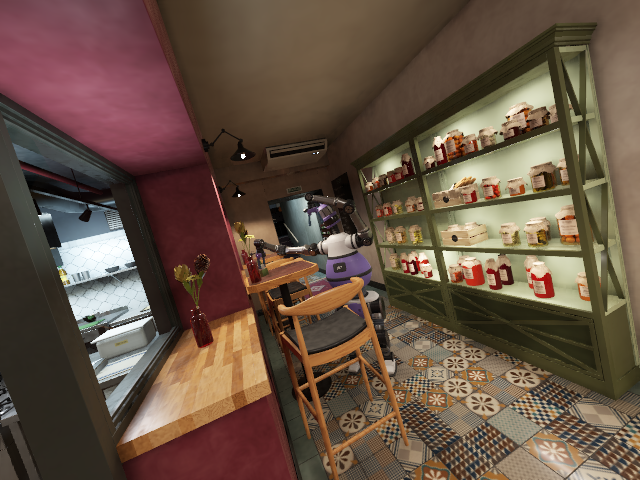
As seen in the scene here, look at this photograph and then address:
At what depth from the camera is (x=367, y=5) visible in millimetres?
1676

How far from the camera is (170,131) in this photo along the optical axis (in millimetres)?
1218

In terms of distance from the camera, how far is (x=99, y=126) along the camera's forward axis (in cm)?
102.5

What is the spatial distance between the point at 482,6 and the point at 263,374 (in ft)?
9.022

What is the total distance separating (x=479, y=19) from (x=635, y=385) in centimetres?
265.5

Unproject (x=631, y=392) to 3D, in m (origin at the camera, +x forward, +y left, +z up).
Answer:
(1.501, -1.865, -0.913)

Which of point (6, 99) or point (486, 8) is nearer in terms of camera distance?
point (6, 99)

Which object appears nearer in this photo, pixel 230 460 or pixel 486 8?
pixel 230 460

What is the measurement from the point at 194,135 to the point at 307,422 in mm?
1984

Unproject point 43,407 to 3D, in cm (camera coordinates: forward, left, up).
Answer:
(67.8, 74.7, -45.3)

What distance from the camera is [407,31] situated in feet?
6.731

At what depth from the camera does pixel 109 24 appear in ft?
2.027

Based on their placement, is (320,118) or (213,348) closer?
(213,348)

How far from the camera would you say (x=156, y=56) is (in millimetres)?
752

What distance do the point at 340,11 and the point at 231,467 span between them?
249.7 cm

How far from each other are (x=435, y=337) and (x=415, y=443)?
48.04 inches

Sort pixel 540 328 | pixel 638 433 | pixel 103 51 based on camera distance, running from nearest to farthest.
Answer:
pixel 103 51 → pixel 638 433 → pixel 540 328

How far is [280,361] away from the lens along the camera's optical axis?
291.1 cm

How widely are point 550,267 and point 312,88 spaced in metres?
2.586

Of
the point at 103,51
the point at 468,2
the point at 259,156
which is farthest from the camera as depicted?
the point at 259,156

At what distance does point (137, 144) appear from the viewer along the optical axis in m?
1.260

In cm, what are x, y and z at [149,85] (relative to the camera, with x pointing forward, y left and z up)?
(86.6, 58.9, 53.4)

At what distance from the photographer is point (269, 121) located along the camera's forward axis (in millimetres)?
3039
